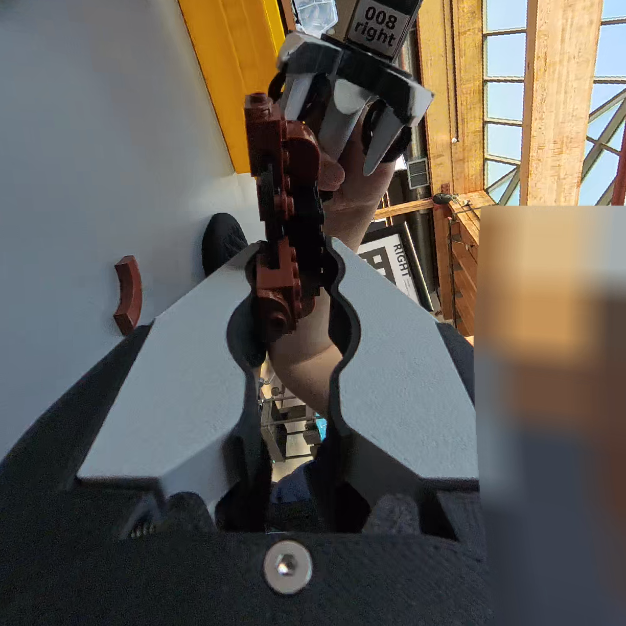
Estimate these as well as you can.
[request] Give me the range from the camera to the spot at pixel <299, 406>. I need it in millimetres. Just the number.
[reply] 3022
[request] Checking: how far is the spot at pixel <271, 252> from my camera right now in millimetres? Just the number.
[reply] 114
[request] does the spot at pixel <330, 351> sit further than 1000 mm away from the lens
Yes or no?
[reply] no
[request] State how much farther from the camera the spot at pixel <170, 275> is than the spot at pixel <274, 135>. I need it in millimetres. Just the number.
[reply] 232
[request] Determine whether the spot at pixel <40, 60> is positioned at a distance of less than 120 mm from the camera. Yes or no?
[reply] no
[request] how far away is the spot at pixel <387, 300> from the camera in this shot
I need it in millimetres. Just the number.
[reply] 103
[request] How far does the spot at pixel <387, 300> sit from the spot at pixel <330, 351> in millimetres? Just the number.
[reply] 432
